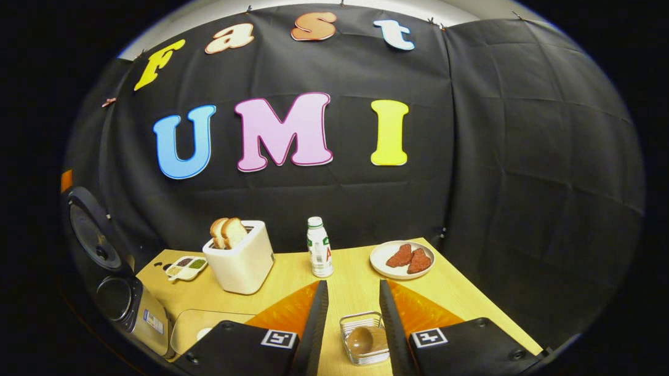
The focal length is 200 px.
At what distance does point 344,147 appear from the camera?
0.752 m

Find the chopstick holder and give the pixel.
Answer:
(366, 338)

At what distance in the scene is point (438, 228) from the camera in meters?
0.921

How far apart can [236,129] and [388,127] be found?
0.611 m

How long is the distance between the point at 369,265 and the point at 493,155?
785 mm

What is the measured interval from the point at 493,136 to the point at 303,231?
3.286 feet

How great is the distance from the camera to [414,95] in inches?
30.34

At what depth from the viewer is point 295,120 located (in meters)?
0.700

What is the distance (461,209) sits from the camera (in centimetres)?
84.8

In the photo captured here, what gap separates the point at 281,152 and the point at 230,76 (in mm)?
460

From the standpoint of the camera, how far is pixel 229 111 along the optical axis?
0.639 metres

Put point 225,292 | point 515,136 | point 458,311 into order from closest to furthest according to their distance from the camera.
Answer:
point 458,311 < point 225,292 < point 515,136

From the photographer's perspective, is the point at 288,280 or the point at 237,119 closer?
the point at 288,280

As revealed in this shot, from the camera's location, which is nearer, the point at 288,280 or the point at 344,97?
the point at 288,280

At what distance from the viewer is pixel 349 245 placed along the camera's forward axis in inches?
32.70

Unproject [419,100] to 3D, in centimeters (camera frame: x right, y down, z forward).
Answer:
(38.7, -47.7, 77.9)

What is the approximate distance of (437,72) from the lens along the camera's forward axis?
0.777 meters

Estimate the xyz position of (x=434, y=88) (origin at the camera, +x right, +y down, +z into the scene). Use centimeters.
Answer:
(48.8, -58.2, 78.7)
